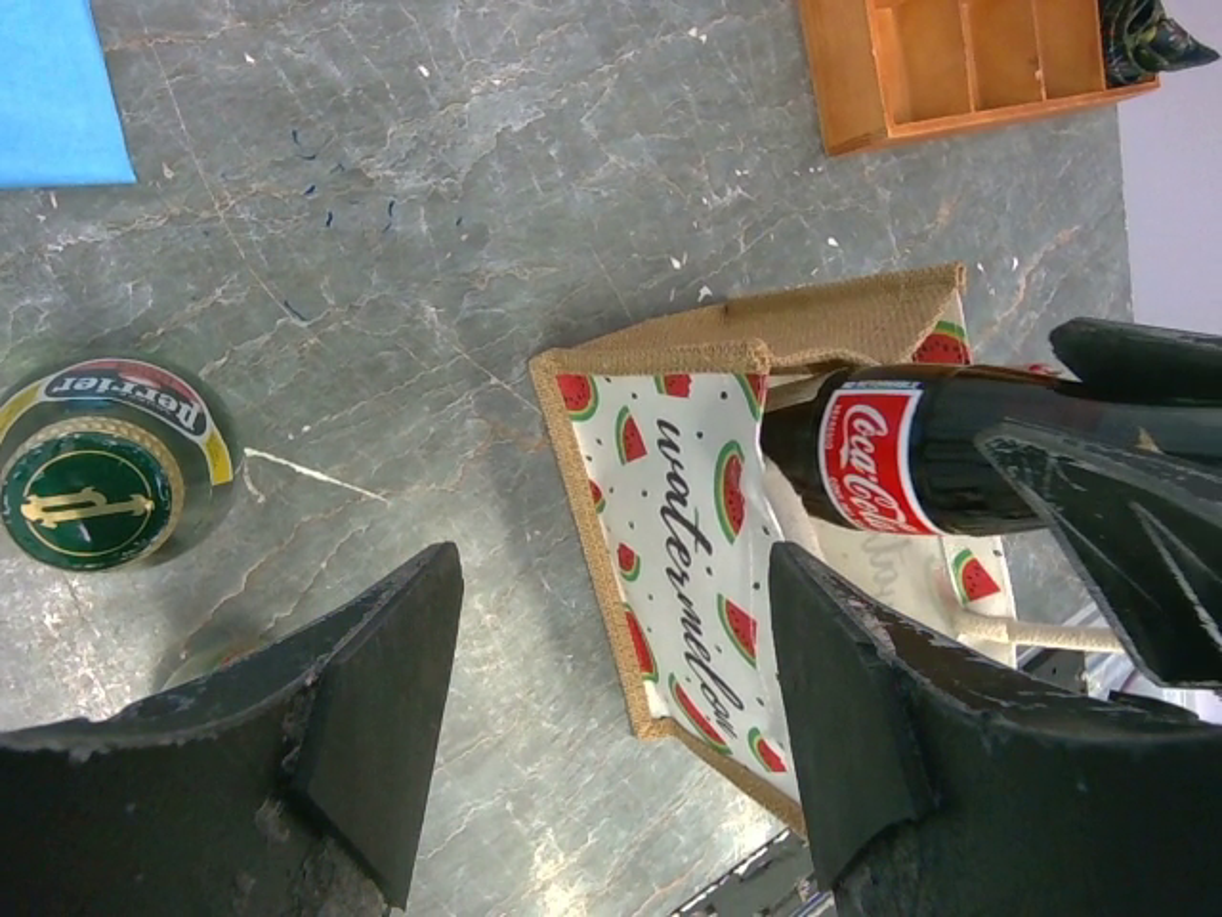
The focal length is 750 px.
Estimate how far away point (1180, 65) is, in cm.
56.4
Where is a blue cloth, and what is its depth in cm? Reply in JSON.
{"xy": [62, 132], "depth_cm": 26.2}
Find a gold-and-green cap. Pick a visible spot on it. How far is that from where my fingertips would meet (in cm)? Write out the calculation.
Where the fingertips would meet: at (610, 553), depth ≈ 14.9 cm
Gold-and-green cap: at (90, 488), depth ≈ 12.7 cm
Forward = object depth - fingertip depth = 12.7 - 14.9 = -2.2 cm
Right of the fingertips ≈ -8.9 cm
Down from the fingertips ≈ -1.4 cm
Total distance = sqrt(forward^2 + right^2 + down^2) = sqrt((-2.2)^2 + (-8.9)^2 + (-1.4)^2) = 9.3 cm
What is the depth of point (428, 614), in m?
0.121
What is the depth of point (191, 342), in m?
0.294
